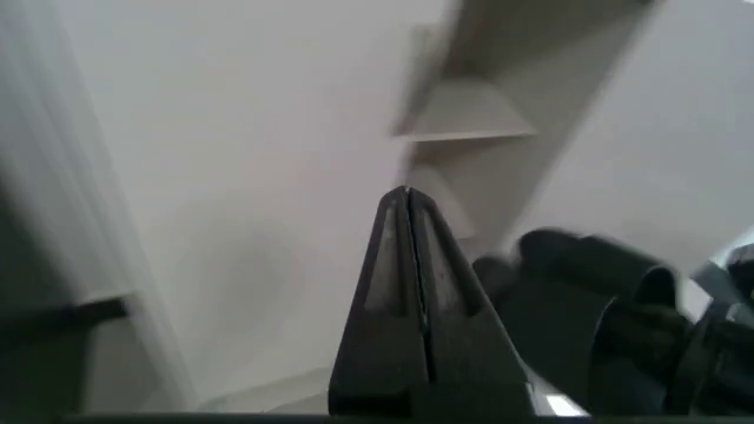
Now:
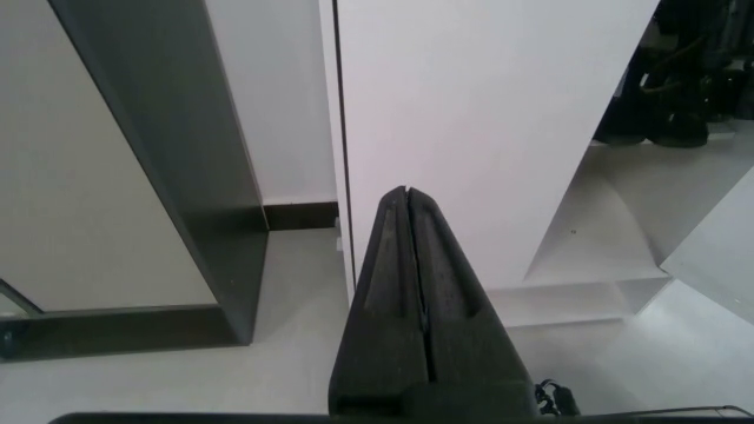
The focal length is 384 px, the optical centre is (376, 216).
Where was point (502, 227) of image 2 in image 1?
out of view
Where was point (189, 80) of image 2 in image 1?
out of view
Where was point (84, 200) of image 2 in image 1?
out of view
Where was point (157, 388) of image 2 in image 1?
out of view
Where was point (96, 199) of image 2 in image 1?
out of view
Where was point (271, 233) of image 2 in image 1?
out of view
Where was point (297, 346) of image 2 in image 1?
out of view
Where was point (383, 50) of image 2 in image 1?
out of view
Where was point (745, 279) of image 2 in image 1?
out of view
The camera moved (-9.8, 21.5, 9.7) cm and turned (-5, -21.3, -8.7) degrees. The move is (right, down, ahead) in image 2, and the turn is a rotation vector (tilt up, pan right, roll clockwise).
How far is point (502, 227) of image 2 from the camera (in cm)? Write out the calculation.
Match in image 1: out of view, so can't triangulate
Estimated depth ≈ 35.4 cm
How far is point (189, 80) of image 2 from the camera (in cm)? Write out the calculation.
Match in image 1: out of view, so can't triangulate
Estimated depth ≈ 33.9 cm
